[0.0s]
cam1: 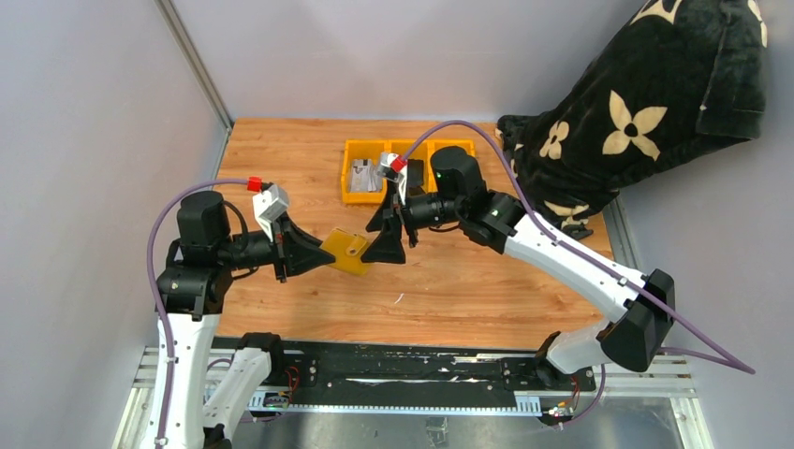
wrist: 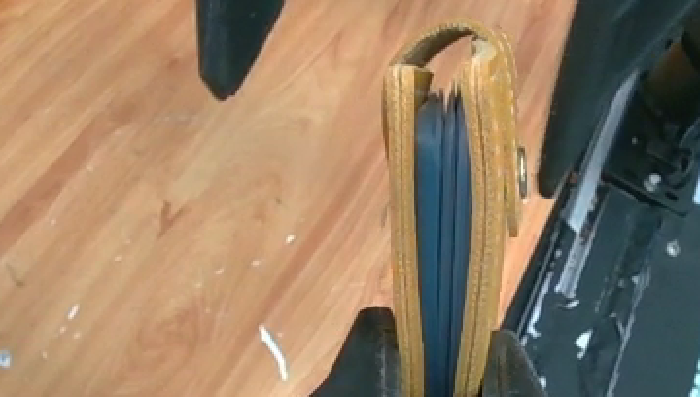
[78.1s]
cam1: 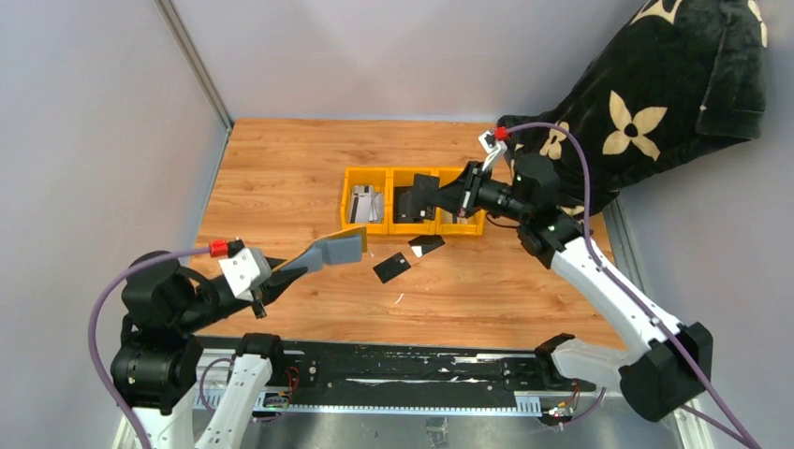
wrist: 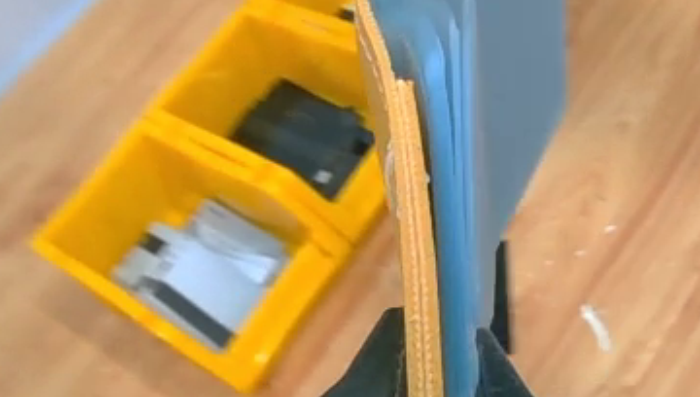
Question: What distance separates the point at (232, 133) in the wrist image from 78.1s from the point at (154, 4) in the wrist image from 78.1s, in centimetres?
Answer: 21.8

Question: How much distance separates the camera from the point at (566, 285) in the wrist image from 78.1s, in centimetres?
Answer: 52.9

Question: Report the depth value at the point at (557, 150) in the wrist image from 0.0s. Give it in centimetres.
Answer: 17.0

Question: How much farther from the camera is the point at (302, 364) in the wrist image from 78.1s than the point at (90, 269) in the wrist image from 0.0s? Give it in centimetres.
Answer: 9.1

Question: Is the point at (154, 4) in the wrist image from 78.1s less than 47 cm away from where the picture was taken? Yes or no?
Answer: no

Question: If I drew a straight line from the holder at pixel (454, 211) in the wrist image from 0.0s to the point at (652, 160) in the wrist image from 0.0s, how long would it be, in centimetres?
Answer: 52.7

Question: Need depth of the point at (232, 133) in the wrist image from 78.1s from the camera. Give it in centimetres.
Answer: 67.3

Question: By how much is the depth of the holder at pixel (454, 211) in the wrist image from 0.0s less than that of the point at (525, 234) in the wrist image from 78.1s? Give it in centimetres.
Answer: 44.7

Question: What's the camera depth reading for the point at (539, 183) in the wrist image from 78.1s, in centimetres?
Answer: 57.7

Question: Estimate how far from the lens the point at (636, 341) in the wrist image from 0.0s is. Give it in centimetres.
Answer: 52.2

